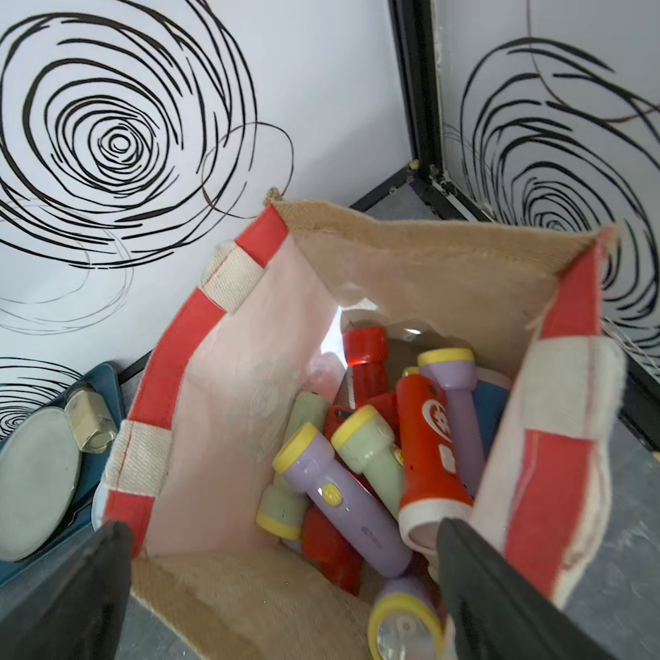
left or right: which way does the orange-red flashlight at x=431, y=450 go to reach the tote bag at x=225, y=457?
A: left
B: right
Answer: A
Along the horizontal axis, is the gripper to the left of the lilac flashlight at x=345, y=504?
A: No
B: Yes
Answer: B
